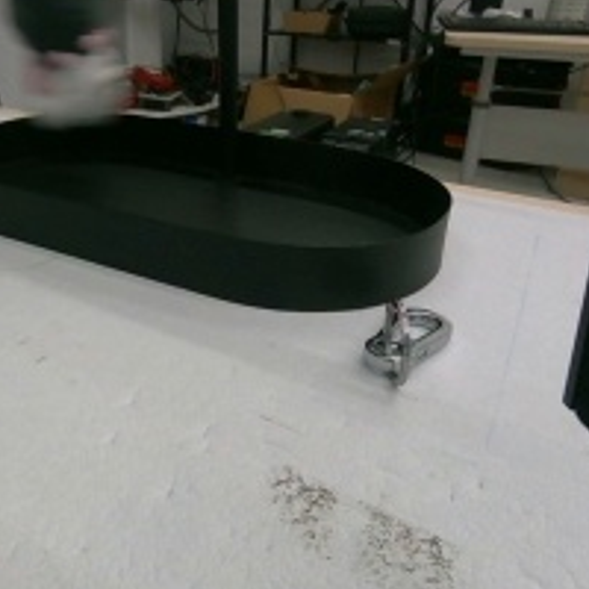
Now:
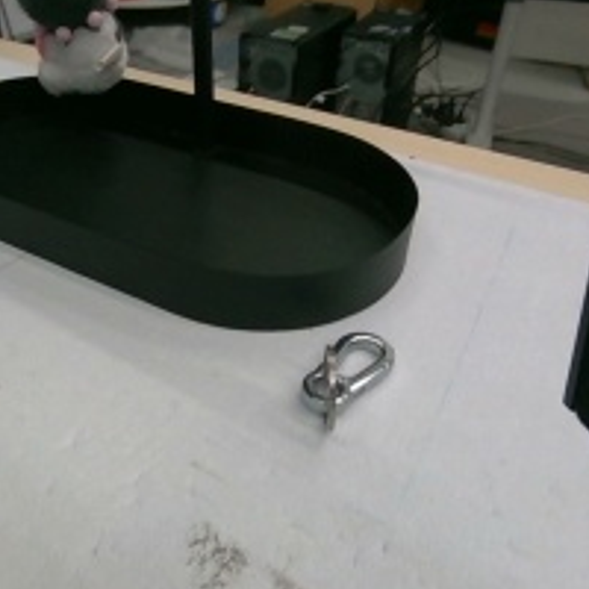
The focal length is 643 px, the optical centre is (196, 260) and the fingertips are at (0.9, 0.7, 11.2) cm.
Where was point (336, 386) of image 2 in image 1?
[403, 344]
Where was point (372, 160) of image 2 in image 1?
[400, 174]
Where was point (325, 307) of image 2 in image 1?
[372, 289]
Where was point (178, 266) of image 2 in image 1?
[225, 245]
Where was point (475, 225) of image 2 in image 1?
[501, 233]
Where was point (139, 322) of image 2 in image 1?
[185, 306]
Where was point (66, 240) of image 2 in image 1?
[102, 236]
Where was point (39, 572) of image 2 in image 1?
[112, 512]
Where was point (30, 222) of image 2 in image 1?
[68, 219]
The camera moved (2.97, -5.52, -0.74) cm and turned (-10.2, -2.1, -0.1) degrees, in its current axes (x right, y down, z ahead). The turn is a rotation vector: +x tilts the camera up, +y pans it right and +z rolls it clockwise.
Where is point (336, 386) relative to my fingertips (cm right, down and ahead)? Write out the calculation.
Same point in image 1: (403, 344)
Lens distortion: small
Without the rotation = (403, 344) rotated by (10.2, 2.1, 0.1) degrees = (428, 230)
Shift in y = 230 - 386 = -156 px
Pixels from centre = 230 - 260 = -30 px
Depth = (focal length * move down - pixels from centre * move ahead) / shift = (643 * (-5.52) - (-30) * (-0.74)) / (-156) = (-3549.36 - 22.2) / (-156) = -3571.56 / (-156) = 22.9 cm
Right of the camera = (x - centre x) * depth / focal length = (336 - 196) * 22.9 / 643 = 5.0 cm
Down from the camera = (y - centre y) * depth / focal length = (386 - 260) * 22.9 / 643 = 4.5 cm
Offset = (right, down, depth) - fingertips = (5.0, 4.5, 22.9) - (0.9, 0.7, 11.2) = (4.1, 3.8, 11.7) cm
Is that point where the fingertips would close? no
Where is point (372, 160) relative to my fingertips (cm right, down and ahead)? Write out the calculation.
Same point in image 1: (400, 174)
Lens distortion: small
Without the rotation = (400, 174) rotated by (10.2, 2.1, 0.1) degrees = (436, 52)
Shift in y = 52 - 160 = -108 px
Pixels from centre = 52 - 260 = -208 px
Depth = (focal length * move down - pixels from centre * move ahead) / shift = (643 * (-5.52) - (-208) * (-0.74)) / (-108) = (-3549.36 - 153.92) / (-108) = -3703.28 / (-108) = 34.3 cm
Right of the camera = (x - centre x) * depth / focal length = (372 - 196) * 34.3 / 643 = 9.4 cm
Down from the camera = (y - centre y) * depth / focal length = (160 - 260) * 34.3 / 643 = -5.3 cm
Offset = (right, down, depth) - fingertips = (9.4, -5.3, 34.3) - (0.9, 0.7, 11.2) = (8.5, -6.0, 23.1) cm
Is that point where the fingertips would close? no
